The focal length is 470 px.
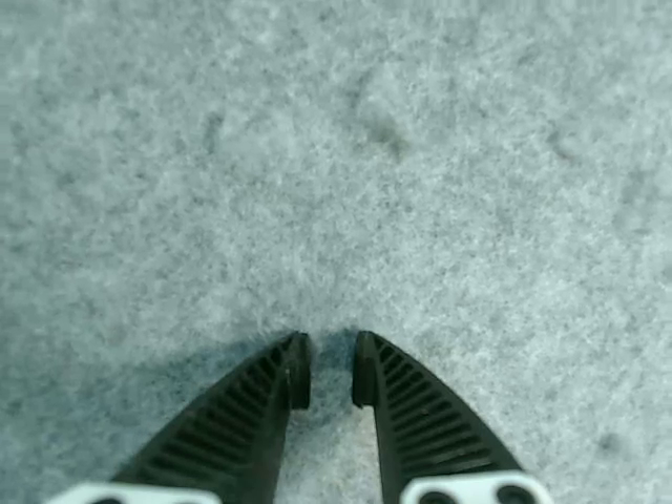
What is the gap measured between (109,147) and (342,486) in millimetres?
101

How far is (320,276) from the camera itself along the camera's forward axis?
0.120 metres

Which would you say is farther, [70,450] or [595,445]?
[595,445]

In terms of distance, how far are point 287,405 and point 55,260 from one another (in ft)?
0.204

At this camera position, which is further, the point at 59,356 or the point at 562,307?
the point at 562,307

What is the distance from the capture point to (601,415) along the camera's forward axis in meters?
0.136

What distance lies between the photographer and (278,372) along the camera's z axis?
10.1 cm

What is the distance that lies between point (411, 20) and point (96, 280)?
0.102 meters

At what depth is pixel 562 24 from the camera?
0.438ft

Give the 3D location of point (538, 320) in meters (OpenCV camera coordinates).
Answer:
(0.054, 0.019, 0.132)

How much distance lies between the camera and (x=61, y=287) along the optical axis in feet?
0.356

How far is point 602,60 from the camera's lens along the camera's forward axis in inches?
5.35

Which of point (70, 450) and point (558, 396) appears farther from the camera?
point (558, 396)

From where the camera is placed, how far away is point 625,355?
0.137 metres

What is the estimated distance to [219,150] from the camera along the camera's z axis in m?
0.115

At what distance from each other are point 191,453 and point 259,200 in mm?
59

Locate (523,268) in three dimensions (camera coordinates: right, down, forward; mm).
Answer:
(49, 4, 131)

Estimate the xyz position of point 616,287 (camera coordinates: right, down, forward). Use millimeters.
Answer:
(78, 10, 137)

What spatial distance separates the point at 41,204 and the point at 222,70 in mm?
52

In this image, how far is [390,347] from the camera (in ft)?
0.360

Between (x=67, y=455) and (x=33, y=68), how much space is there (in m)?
0.089
